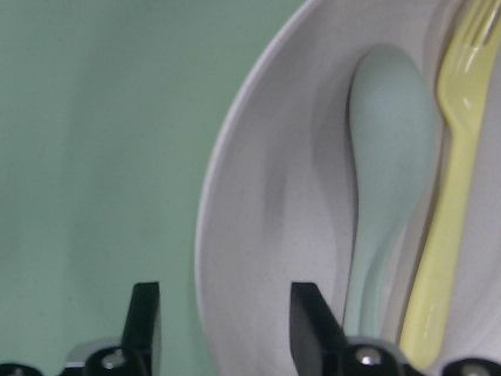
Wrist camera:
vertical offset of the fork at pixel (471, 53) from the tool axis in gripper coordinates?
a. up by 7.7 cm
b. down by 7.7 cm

a

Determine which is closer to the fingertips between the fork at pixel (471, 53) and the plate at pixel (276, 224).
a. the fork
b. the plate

b

